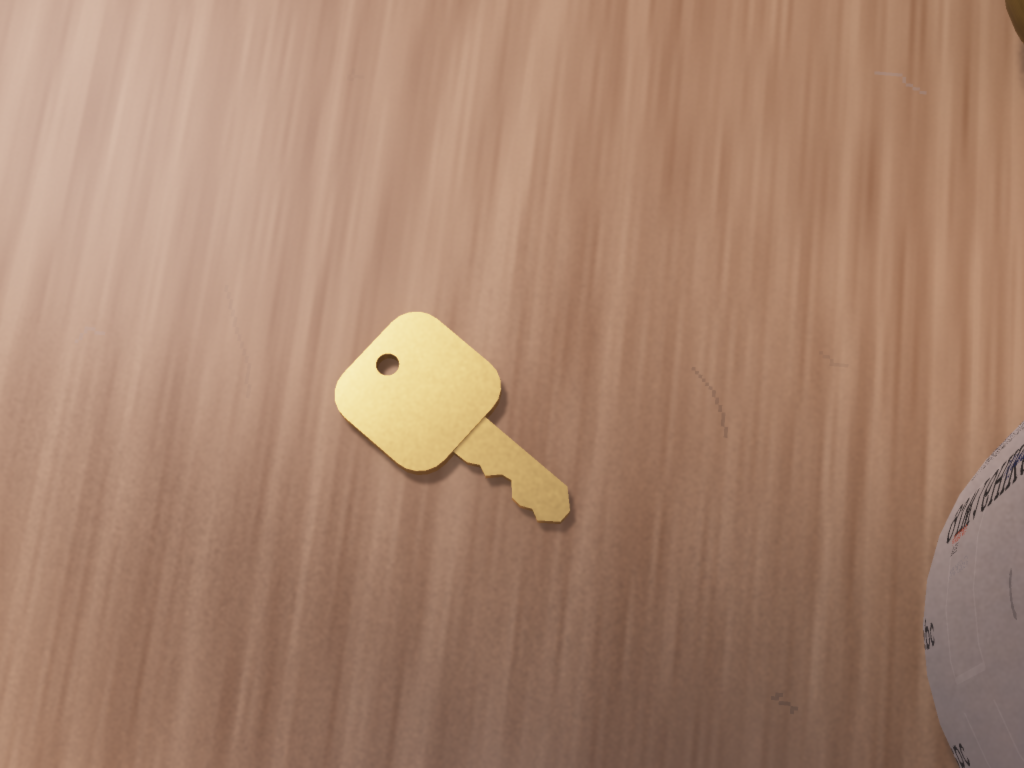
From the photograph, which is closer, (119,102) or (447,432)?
(447,432)

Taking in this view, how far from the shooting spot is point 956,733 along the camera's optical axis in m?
0.245

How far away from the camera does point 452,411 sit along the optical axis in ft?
0.897

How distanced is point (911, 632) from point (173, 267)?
0.140m

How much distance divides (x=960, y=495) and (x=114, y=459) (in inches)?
5.51

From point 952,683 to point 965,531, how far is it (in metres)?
0.023

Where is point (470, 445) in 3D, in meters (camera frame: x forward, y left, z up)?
(0.272, 0.007, -0.010)

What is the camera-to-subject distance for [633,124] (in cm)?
29.1

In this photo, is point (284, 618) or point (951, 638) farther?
point (284, 618)

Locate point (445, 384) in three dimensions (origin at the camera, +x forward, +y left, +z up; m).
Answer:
(0.275, 0.011, 0.000)

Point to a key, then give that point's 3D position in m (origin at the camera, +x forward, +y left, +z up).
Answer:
(441, 411), at (0.273, 0.012, -0.005)

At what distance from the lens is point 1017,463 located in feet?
0.705

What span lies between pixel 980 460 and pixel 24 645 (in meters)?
0.160

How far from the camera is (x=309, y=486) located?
27.3 centimetres

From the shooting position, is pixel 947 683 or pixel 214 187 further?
pixel 214 187

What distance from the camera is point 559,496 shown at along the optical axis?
0.882ft

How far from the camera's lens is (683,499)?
0.270 m

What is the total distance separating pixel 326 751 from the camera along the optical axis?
0.854ft
